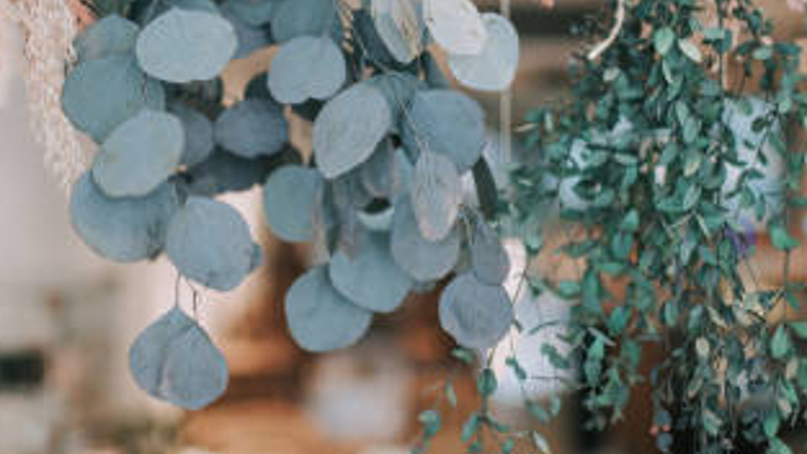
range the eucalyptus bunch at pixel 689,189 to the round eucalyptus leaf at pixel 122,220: 30.1 cm
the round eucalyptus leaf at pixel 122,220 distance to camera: 73.2 cm
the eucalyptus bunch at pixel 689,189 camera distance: 77.8 cm
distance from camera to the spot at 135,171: 71.4 cm
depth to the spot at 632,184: 82.2 cm
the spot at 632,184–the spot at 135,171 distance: 28.3 cm
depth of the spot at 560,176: 82.7 cm
